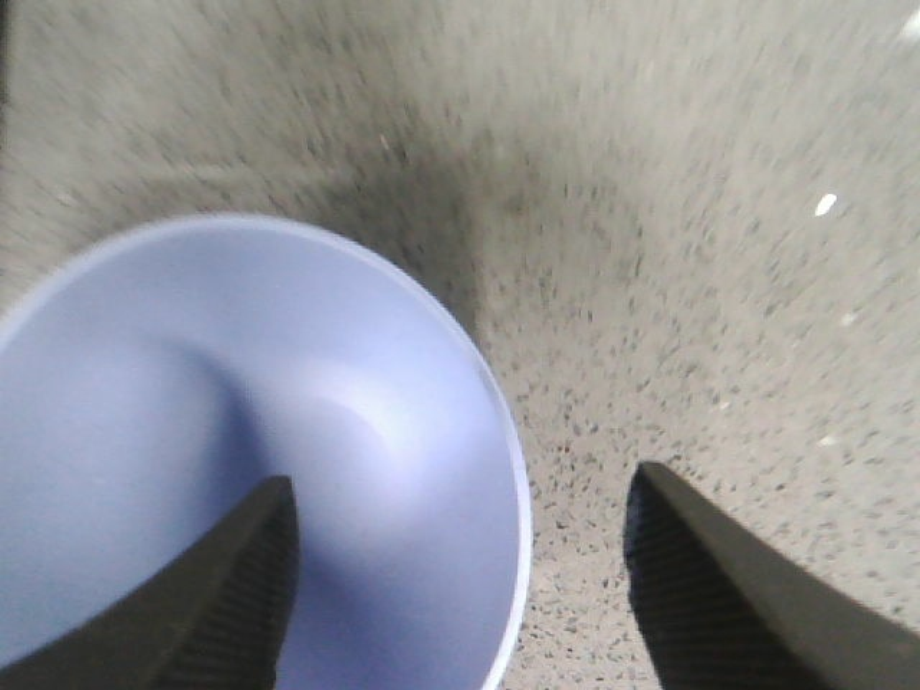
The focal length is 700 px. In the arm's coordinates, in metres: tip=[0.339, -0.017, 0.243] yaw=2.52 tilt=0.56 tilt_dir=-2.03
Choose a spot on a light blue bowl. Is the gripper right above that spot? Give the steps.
Light blue bowl: at (216, 431)
Going straight down, the gripper lands at: (492, 502)
Gap right in the picture: about -0.094 m
Gap up in the picture: about 0.023 m
Picture right, in the arm's axes = (cos(yaw), sin(yaw)) = (cos(2.52), sin(2.52)) = (-0.813, 0.582)
Picture up, in the arm's axes = (-sin(yaw), cos(yaw)) = (-0.582, -0.813)
Move = gap right * picture right + gap up * picture up = -0.094 * (-0.813, 0.582) + 0.023 * (-0.582, -0.813) = (0.063, -0.073) m
Target = tip + move = (0.339, -0.017) + (0.063, -0.073) = (0.402, -0.090) m
Length of the move = sqrt(0.063^2 + (-0.073)^2) = 0.096 m
Lined up (within 0.02 m)? 0.096 >= 0.02, so no
